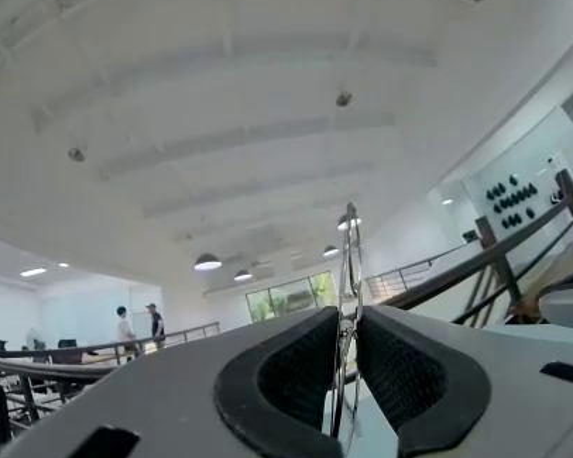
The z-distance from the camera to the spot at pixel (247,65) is 201.5 cm.
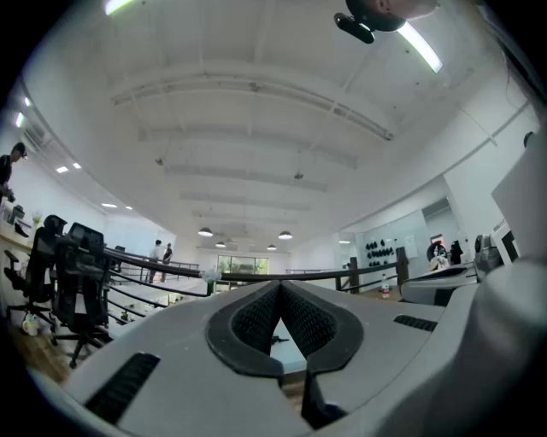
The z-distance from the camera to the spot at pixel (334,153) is 270.4 cm.
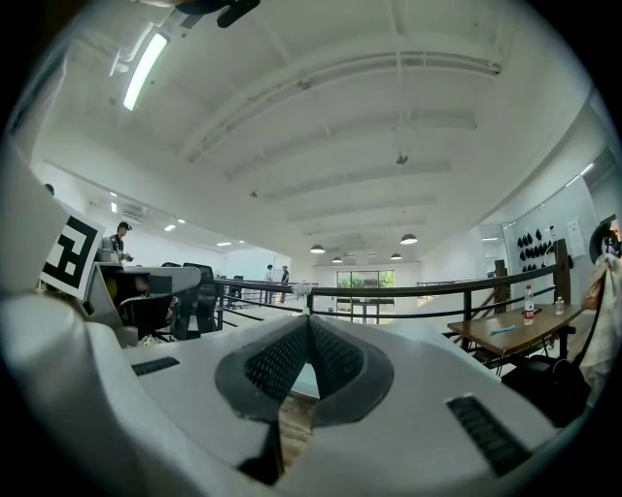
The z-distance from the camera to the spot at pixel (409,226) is 472.4 cm.
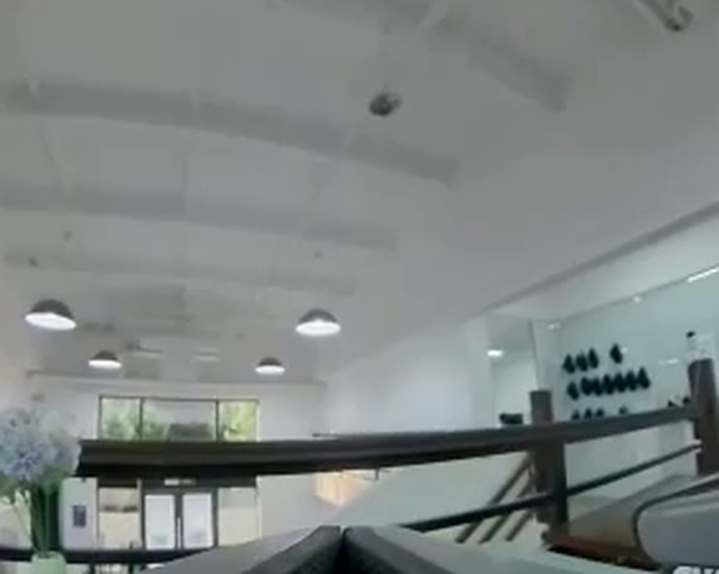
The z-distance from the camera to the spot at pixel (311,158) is 351.9 cm.
